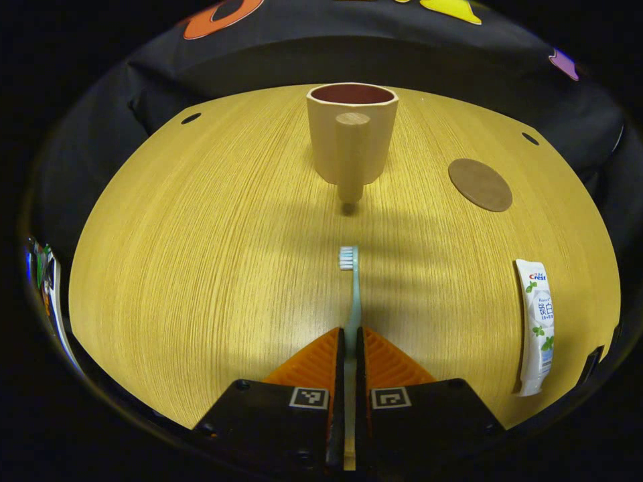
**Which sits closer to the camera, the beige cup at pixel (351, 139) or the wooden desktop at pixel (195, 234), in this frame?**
beige cup

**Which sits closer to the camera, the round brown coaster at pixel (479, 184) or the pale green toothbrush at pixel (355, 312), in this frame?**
pale green toothbrush

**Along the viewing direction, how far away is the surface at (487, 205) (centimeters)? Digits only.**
17.3

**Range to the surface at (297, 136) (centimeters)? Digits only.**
25.1

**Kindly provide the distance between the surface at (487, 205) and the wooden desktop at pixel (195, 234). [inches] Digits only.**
11.9

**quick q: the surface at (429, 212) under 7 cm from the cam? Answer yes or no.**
no

